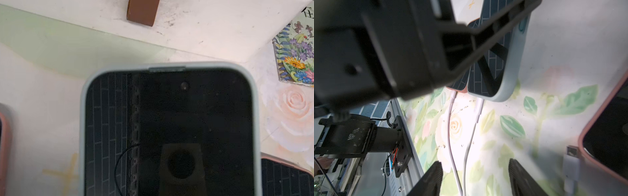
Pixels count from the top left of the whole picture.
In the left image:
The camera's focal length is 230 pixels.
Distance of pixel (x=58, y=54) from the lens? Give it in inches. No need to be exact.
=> Depth: 7 inches.
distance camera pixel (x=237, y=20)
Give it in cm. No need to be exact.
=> Around 20 centimeters.
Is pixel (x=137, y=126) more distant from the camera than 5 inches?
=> No
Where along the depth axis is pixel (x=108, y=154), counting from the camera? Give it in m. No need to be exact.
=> 0.09 meters or so.
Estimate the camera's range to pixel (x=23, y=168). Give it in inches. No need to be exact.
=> Close to 6 inches.
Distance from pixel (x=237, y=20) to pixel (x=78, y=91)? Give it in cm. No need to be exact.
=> Just about 14 centimeters.
